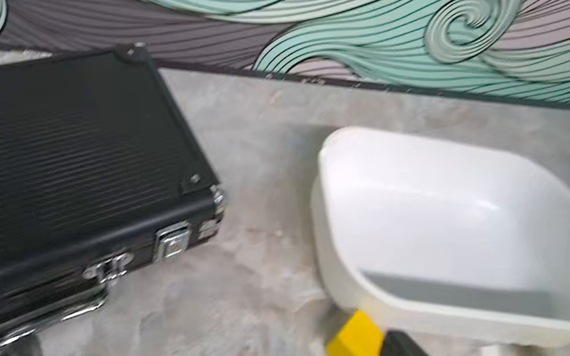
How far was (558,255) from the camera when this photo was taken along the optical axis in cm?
45.6

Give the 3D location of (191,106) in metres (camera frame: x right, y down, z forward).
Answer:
(-0.109, -0.077, 0.457)

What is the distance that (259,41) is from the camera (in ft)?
1.748

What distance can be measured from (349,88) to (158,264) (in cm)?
36.7

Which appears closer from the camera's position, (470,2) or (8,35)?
(8,35)

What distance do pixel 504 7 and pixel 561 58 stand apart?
0.145 metres

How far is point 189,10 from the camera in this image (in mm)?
480

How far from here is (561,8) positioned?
598 millimetres

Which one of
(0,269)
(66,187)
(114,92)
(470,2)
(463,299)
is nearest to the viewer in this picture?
(0,269)

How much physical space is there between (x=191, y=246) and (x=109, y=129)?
0.115 metres

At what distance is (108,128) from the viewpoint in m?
0.327

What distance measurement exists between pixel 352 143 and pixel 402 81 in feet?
0.887

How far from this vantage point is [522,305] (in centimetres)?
42.8

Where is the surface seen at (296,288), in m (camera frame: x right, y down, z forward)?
(0.006, 0.084, 0.371)

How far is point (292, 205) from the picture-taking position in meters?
0.417

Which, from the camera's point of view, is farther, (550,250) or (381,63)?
(381,63)

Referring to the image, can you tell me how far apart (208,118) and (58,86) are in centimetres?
16.6

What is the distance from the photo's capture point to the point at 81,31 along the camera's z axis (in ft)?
1.527

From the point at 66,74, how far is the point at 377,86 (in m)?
0.425

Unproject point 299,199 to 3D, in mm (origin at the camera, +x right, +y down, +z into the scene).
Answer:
(11, 17, 424)

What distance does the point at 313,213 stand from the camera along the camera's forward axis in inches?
15.58

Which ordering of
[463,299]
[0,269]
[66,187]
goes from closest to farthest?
[0,269] < [66,187] < [463,299]

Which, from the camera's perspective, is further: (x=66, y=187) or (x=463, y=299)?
(x=463, y=299)
